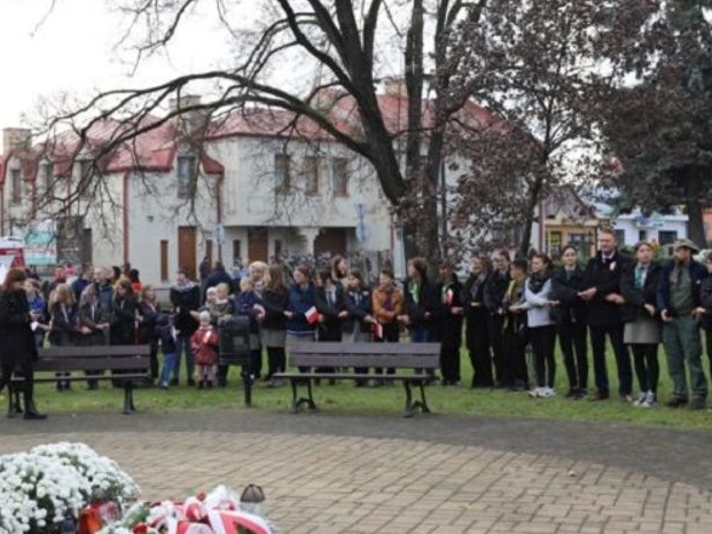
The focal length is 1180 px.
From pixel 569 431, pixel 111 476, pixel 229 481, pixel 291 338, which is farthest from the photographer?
pixel 291 338

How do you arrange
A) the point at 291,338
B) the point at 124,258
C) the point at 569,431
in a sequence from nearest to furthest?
1. the point at 569,431
2. the point at 291,338
3. the point at 124,258

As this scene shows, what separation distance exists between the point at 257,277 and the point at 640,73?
714 cm

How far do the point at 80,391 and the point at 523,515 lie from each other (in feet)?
37.7

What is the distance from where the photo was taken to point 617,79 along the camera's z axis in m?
19.1

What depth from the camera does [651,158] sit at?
942 inches

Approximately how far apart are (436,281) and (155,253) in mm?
41697

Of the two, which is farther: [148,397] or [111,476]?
[148,397]

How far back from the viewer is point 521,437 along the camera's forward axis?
41.5 feet

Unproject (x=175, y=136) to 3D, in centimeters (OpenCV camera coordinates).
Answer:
(-395, -286, 2569)

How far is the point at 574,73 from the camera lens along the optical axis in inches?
743

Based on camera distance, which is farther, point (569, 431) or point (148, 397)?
point (148, 397)

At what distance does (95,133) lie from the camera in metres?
28.1

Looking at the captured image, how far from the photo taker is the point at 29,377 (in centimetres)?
1500

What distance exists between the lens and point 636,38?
19.1 m

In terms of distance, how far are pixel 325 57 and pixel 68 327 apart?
9.69 meters

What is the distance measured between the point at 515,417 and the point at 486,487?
185 inches

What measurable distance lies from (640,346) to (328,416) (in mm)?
4181

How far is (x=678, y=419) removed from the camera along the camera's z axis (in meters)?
13.9

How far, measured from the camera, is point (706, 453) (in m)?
11.5

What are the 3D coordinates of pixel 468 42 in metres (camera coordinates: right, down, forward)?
(1.87, -3.73, 19.72)

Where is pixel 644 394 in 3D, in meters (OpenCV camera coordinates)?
(3.69, 1.63, 15.38)

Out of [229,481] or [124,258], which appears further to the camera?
[124,258]
